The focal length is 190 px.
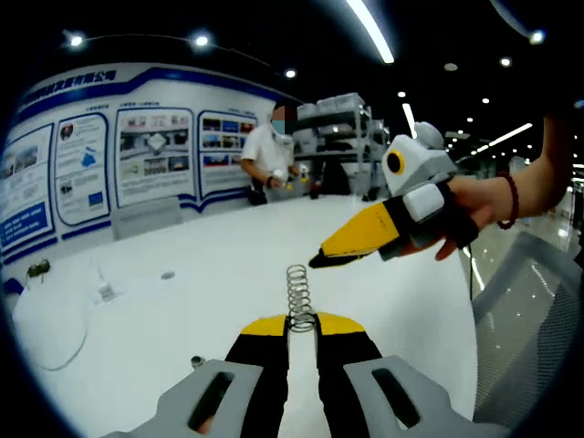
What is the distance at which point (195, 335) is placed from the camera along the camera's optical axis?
0.221 m

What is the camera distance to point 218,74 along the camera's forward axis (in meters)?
1.877

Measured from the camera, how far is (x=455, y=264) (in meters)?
0.364

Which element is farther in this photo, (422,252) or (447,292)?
(422,252)

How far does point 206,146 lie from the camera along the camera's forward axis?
2.043 metres

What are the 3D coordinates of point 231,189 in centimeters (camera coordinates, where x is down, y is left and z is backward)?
(-45.9, 86.7, -245.4)

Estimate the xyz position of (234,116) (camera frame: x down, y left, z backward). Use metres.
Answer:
(-1.468, 0.839, -2.263)

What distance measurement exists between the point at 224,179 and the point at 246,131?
2.567ft

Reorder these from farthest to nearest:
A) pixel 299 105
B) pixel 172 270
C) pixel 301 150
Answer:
pixel 299 105 > pixel 301 150 > pixel 172 270

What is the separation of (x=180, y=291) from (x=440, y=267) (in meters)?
0.584

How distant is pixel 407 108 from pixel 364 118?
243.7 centimetres

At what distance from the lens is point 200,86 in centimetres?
174.1

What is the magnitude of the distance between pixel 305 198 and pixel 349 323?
62.85 inches

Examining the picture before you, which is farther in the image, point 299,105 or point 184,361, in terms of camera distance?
point 299,105

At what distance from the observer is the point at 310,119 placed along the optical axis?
2.456 metres

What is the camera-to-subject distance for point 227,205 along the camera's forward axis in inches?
96.67

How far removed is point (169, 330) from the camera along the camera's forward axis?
21.8 cm
